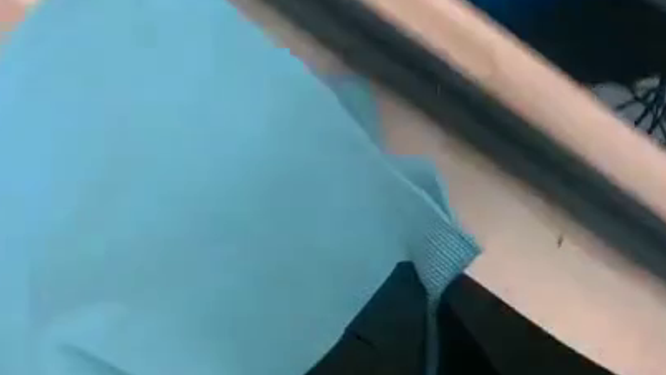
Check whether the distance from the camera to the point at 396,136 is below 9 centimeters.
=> No
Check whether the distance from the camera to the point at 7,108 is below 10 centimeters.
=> No
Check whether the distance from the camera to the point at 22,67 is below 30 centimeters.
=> Yes
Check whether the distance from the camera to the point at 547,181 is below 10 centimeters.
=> No
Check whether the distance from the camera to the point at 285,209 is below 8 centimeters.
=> No
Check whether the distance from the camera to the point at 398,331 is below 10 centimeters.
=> Yes
